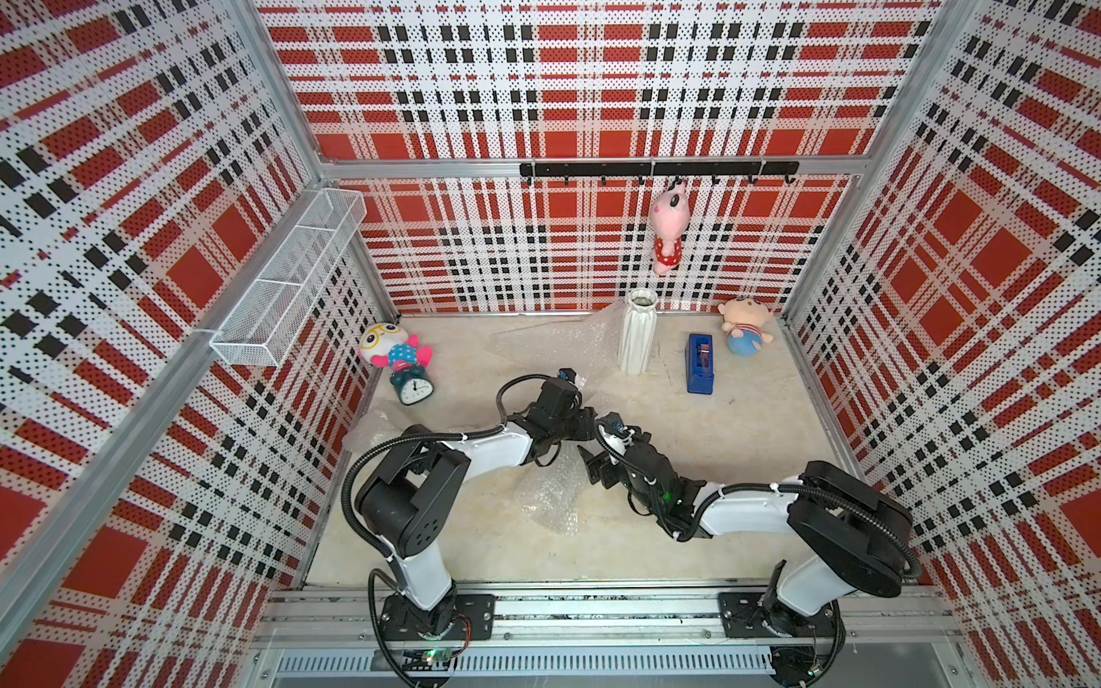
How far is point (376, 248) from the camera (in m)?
1.09
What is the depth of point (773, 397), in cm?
106.6
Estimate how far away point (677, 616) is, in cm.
76.0
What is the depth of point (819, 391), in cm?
112.9
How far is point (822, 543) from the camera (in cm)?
45.3
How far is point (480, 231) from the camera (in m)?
1.07
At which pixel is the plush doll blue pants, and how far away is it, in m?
(745, 321), 1.138 m
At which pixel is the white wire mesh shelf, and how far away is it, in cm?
(274, 307), 72.9 cm
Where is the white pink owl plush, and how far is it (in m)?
(385, 345), 1.079 m
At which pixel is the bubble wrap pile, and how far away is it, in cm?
(588, 346), 110.1 cm
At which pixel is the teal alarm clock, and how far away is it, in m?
(413, 384), 1.017 m
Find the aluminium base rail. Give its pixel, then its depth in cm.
(543, 632), 74.3 cm
